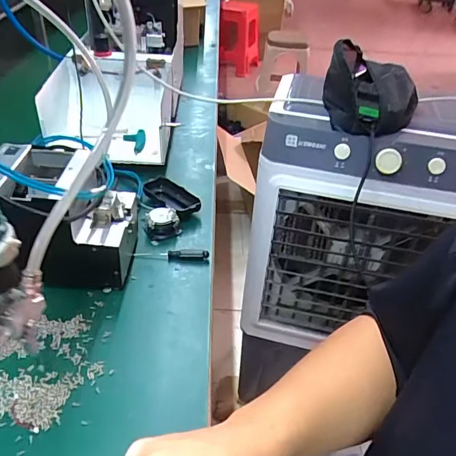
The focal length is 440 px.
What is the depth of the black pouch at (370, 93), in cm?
75.2
